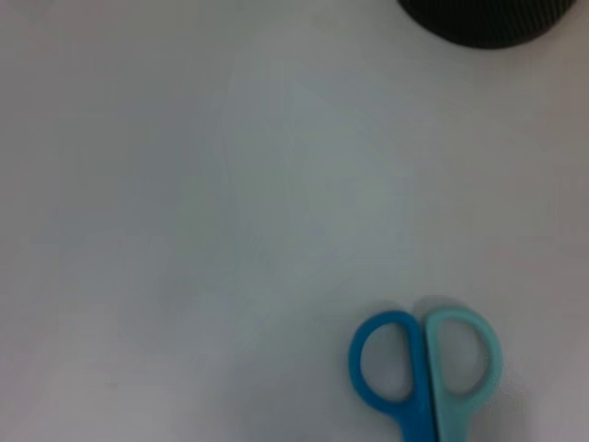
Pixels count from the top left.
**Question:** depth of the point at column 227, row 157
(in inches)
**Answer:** 8.3

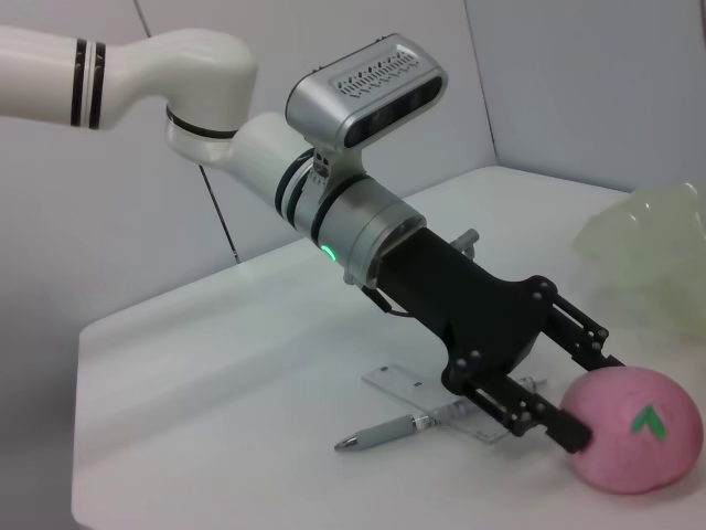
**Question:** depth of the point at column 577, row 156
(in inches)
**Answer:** 30.9

